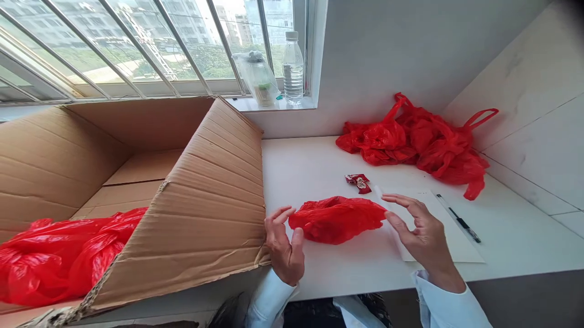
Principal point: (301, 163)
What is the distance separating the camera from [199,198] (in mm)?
201

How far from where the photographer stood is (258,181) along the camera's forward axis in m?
0.371

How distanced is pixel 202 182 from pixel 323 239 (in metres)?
0.275

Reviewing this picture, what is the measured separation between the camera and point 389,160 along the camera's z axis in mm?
493

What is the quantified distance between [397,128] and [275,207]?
29.34 inches

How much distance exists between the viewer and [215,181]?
0.788 ft

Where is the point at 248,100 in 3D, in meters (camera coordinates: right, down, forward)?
(-0.218, -0.347, 0.595)

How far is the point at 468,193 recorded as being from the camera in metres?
0.391

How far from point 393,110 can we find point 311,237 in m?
0.507

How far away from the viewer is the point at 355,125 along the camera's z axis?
1.892 ft

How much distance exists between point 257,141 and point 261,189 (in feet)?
0.780

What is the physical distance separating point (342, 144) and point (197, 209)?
0.492m

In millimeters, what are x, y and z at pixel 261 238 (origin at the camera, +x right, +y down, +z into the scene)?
(-73, 181, 265)

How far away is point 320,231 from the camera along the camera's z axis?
30.4cm

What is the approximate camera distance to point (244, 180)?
0.317 meters

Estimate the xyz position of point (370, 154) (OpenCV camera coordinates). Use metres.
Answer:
(0.227, -0.038, 0.473)

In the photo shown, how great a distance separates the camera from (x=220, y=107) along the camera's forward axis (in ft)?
1.235
